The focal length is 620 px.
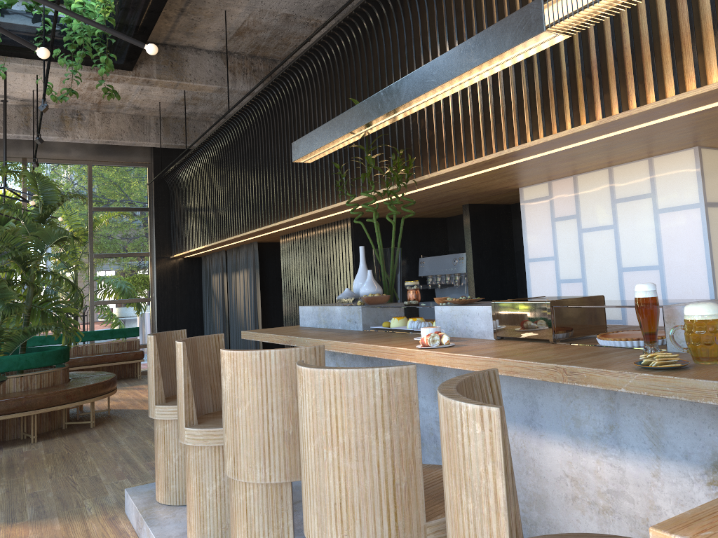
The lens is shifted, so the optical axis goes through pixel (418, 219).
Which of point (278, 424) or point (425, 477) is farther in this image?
point (278, 424)

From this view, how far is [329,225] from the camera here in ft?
22.6

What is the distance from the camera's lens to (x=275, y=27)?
7.43 metres

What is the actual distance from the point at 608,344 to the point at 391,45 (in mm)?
3157

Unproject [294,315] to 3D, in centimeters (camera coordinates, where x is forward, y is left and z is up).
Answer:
(772, 154, -120)

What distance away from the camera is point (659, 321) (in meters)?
2.08

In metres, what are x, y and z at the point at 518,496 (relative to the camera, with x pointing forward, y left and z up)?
(2.66, -0.43, -1.19)

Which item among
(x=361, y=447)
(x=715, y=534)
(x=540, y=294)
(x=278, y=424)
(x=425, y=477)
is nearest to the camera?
(x=715, y=534)

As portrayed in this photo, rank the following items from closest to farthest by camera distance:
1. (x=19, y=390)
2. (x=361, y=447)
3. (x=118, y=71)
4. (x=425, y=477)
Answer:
(x=361, y=447), (x=425, y=477), (x=19, y=390), (x=118, y=71)

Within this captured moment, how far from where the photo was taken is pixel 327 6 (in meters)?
6.96

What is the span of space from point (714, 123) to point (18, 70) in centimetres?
721

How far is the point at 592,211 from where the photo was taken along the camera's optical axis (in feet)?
14.5

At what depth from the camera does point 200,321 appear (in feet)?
37.3

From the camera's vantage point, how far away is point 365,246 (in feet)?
21.3

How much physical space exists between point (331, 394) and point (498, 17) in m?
2.71

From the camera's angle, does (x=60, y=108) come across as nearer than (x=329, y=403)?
No

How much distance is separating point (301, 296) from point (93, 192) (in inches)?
221

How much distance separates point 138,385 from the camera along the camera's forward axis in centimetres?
962

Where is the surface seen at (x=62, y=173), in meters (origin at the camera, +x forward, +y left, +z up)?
(10.66, 6.09, 0.79)

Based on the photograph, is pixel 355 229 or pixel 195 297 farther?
pixel 195 297

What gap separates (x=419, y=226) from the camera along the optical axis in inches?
271

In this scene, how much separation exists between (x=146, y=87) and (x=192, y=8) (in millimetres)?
2927

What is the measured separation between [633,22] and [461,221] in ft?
13.4
